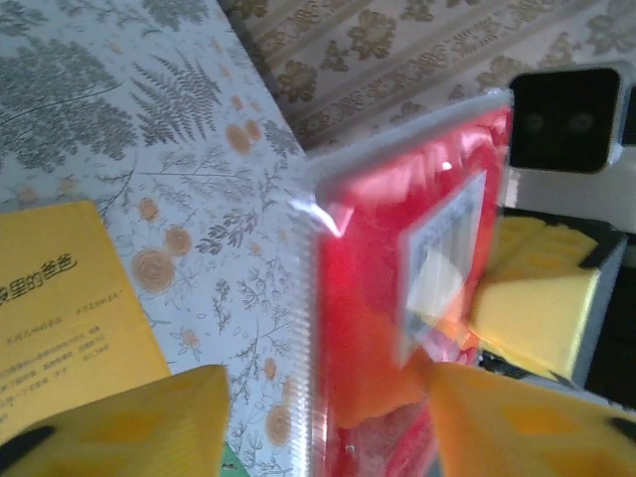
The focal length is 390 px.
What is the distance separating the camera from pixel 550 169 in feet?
0.543

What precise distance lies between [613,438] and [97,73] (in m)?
0.413

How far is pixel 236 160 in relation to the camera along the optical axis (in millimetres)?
466

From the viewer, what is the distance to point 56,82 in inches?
12.04

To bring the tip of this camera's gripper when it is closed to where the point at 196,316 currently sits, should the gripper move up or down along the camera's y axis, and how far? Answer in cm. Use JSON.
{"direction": "down", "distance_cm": 3.6}

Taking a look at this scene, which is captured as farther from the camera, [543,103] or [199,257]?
[199,257]

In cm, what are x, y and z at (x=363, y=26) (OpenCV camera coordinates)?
(6.0, -30.4, 54.9)

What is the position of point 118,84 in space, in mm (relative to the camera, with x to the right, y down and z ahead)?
(-188, -143, 355)

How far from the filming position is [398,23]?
53.3cm

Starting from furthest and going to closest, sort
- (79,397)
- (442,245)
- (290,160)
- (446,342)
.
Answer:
(290,160) > (79,397) > (446,342) > (442,245)

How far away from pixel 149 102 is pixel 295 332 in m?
0.294

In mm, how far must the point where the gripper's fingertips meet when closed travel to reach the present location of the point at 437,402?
26

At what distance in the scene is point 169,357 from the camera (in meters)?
0.317

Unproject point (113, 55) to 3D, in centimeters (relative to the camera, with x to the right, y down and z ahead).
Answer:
(-19.5, -17.3, 36.0)

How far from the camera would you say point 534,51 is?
50.4cm

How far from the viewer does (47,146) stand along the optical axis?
285 millimetres

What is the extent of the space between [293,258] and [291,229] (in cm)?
4.3

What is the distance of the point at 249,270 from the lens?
1.407ft

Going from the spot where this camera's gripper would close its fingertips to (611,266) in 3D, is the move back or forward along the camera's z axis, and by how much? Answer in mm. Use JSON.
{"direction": "forward", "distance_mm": 34}

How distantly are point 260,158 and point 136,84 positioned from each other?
0.174 metres

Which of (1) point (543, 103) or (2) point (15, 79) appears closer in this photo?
(1) point (543, 103)

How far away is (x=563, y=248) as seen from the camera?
0.128 metres

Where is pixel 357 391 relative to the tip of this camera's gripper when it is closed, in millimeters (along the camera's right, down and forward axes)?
(5, -4, -15)

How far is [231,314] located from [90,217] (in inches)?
6.27

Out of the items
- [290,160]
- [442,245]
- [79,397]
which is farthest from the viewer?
[290,160]

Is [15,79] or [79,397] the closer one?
[79,397]

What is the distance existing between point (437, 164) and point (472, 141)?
0.015m
